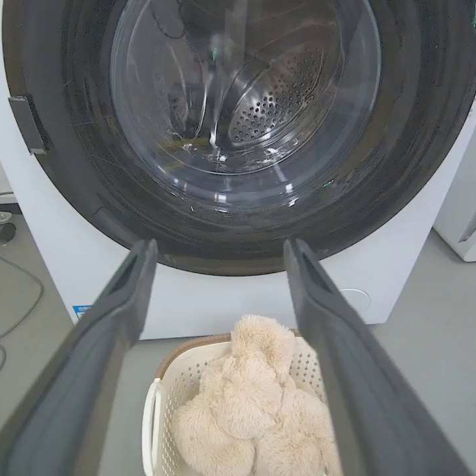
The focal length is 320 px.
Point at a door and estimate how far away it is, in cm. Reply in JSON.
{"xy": [72, 164], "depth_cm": 37.0}
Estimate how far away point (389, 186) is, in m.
0.401
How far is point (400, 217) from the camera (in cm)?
48.0
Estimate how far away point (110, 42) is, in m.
0.331
